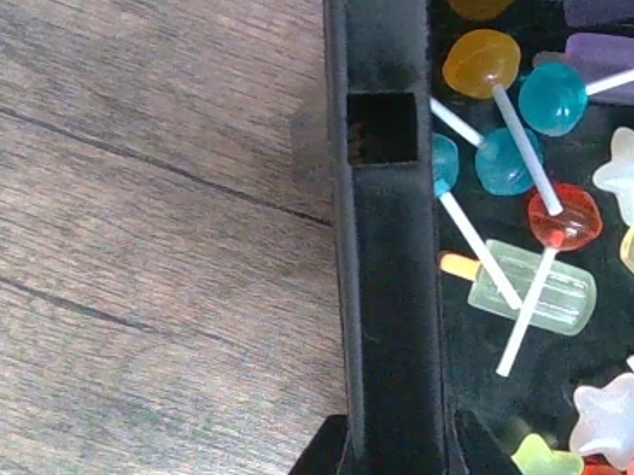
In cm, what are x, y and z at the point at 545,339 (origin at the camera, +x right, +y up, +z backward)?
(5.0, -2.2, -14.4)

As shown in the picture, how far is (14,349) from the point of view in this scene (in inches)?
5.65

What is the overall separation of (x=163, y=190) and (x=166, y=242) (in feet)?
0.035

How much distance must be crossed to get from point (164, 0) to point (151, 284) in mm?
58

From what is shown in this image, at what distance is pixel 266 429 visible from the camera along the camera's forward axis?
0.490ft

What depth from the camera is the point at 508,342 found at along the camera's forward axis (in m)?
0.144

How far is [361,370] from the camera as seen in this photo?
70 mm

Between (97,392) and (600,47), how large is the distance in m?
0.126

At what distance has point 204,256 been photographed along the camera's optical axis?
14.5 centimetres

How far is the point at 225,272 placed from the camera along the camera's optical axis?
14.6 centimetres

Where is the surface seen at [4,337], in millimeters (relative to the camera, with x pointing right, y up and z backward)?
(-62, -20, -143)

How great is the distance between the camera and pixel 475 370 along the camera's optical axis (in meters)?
0.144

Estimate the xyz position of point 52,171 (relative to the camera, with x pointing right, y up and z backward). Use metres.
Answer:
(-0.052, 0.013, -0.141)

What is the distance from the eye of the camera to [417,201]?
0.068 metres

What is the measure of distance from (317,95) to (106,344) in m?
0.067

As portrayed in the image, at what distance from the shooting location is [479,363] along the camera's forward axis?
144 millimetres

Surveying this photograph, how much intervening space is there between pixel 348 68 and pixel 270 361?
0.306 feet

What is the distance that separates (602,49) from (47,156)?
0.115 meters
